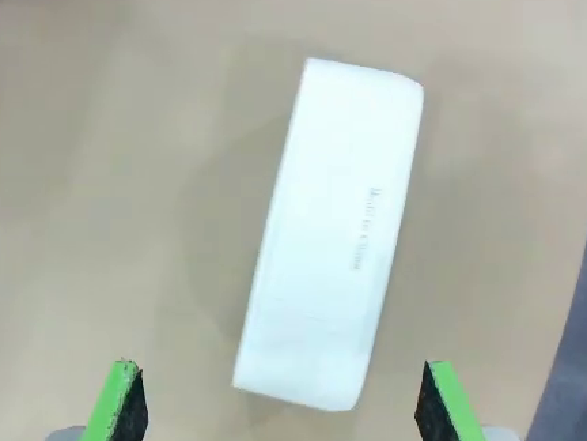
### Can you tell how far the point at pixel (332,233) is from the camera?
about 17.7 cm

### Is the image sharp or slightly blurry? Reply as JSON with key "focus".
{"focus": "slightly blurry"}

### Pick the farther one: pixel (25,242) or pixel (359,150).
pixel (25,242)

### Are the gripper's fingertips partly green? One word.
Yes

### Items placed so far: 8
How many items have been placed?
8 items

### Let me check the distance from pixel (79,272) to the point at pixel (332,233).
about 14.6 cm

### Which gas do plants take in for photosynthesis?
Carbon dioxide

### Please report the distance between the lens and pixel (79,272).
about 24.4 cm

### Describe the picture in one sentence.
A white rectangular object with faint printed text lies on a beige surface, with two green-and-black gripper fingertips at the bottom of the view.

